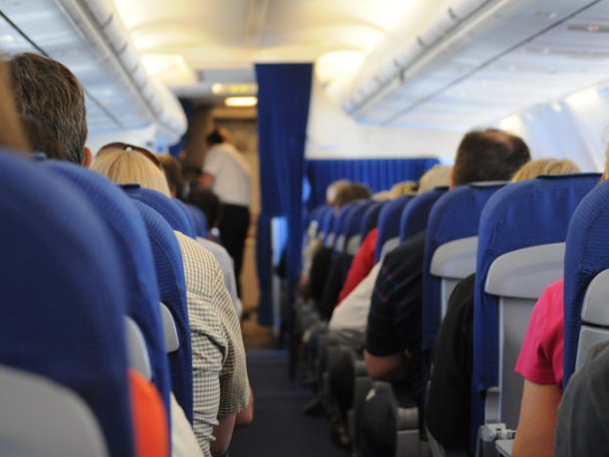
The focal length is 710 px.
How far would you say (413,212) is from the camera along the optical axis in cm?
313

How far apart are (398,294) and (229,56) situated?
6.93 meters

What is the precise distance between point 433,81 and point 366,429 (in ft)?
12.9

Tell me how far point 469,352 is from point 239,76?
25.8 ft

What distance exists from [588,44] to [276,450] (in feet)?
11.1

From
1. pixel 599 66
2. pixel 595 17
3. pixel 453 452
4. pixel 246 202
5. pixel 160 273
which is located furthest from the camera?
pixel 246 202

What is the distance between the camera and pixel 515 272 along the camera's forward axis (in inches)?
81.6

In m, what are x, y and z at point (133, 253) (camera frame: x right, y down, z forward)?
(-0.22, 0.03, 0.91)

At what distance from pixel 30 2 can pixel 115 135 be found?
14.9ft

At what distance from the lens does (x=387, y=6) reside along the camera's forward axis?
7.03 m

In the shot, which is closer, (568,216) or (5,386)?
(5,386)

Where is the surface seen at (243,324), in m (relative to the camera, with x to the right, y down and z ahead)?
(-0.91, 1.43, 10.58)

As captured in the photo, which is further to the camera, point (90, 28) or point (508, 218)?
point (90, 28)

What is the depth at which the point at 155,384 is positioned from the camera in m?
1.06

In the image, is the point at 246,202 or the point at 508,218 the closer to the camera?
the point at 508,218

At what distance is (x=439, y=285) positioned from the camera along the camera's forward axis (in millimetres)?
2722

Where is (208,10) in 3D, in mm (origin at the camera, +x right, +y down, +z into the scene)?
(-965, -2192, 7110)

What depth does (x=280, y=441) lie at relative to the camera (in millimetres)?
4869

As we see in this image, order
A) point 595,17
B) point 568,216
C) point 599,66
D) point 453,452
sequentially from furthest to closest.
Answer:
point 599,66 → point 595,17 → point 453,452 → point 568,216

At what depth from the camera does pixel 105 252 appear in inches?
24.7

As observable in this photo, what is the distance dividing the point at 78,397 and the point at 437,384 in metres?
1.93

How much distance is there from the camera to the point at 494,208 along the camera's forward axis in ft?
6.79

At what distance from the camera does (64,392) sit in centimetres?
62
